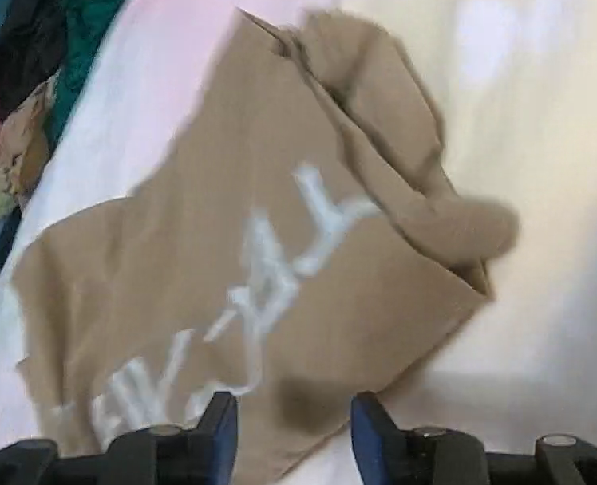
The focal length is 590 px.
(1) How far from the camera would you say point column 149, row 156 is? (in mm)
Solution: 374 mm
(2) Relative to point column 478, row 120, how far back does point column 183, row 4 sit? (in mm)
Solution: 203 mm
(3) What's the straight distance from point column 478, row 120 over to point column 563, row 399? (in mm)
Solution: 108 mm
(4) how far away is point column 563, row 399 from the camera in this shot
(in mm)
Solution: 153 mm
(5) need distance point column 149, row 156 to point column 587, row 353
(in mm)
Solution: 298 mm
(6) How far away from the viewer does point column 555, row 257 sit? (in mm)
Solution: 172 mm
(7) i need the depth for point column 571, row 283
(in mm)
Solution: 165 mm
